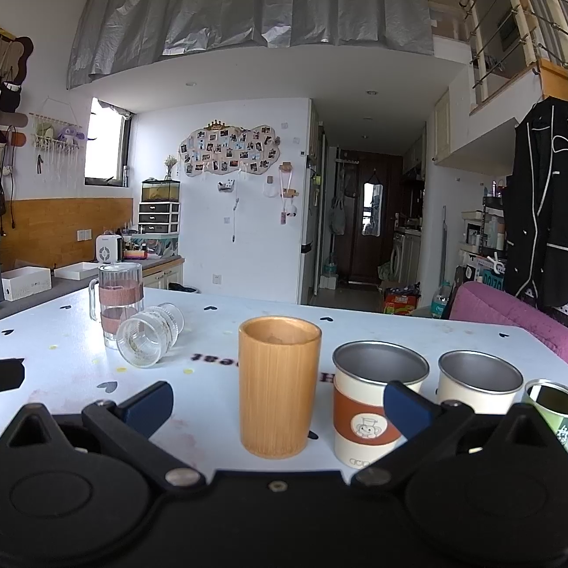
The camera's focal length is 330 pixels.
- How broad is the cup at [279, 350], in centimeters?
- The cup at [279, 350]: about 6.1 cm.
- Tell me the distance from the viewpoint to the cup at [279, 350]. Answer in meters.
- Looks like 0.234 m.
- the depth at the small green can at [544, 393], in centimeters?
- The small green can at [544, 393] sits about 24.4 cm away.
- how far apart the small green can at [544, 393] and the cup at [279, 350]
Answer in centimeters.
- Approximately 27.9 cm.
